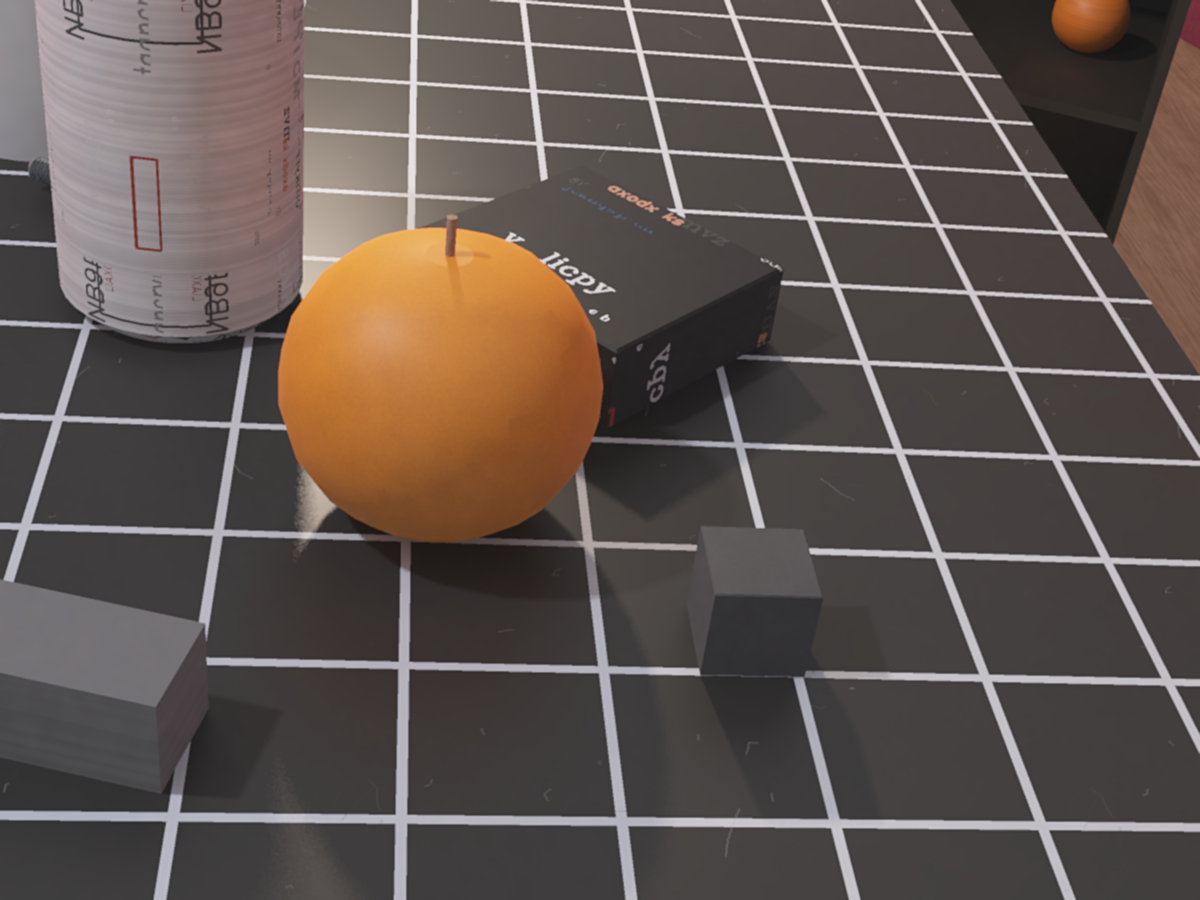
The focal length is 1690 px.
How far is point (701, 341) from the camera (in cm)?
50.8
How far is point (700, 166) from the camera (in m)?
0.64
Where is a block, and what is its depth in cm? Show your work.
Pixel: (753, 601)
Edge pixels: (752, 675), (757, 528)
Span in pixels = sqrt((757 - 752)^2 + (675 - 528)^2) = 147 px
Real span: about 3.6 cm
Distance from the camera = focal length * real span / span in pixels = 1690 * 3.6 / 147 = 41.4 cm
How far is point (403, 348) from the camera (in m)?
0.39
